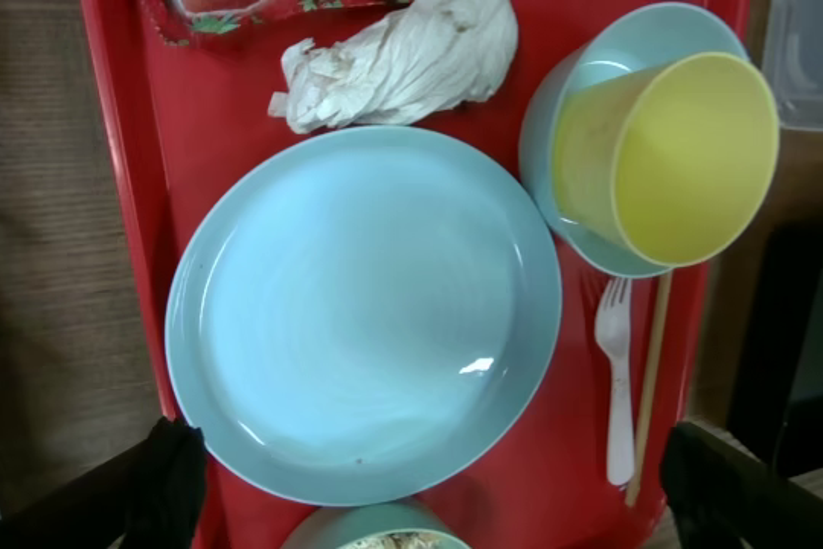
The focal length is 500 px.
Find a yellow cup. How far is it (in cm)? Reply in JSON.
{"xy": [668, 195], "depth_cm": 20.8}
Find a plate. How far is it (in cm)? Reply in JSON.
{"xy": [363, 314], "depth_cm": 23.8}
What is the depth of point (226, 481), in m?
0.242
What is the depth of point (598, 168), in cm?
17.4
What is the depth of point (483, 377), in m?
0.271
